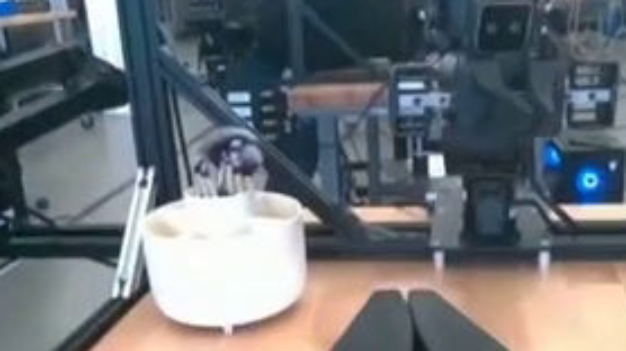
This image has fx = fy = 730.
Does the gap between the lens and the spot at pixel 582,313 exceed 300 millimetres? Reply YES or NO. YES.
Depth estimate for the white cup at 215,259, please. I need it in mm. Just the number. 614
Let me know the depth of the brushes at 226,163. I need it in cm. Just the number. 66.6
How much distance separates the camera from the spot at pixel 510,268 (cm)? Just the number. 73.4
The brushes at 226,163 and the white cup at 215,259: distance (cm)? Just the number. 9.7
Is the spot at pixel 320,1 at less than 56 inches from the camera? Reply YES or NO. NO.
